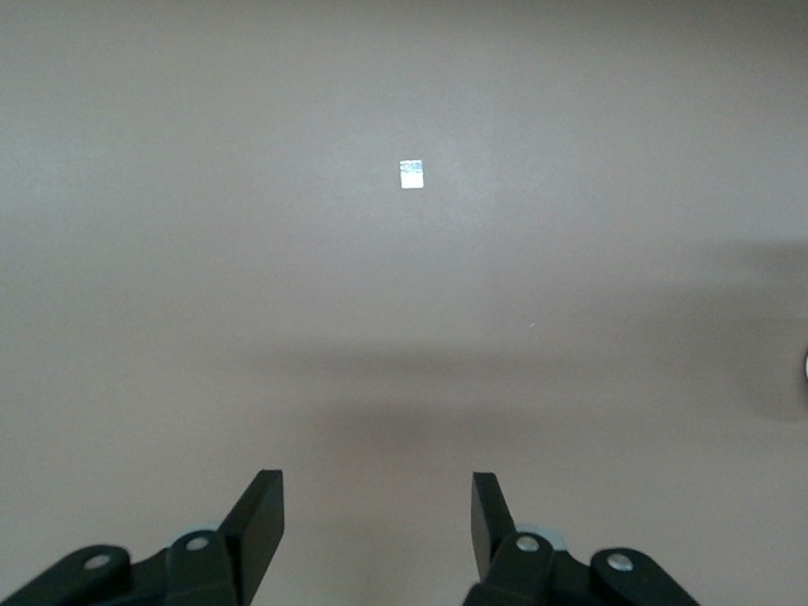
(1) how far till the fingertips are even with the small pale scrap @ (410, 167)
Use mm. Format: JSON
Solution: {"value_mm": 404}
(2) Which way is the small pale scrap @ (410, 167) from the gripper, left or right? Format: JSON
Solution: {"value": "right"}
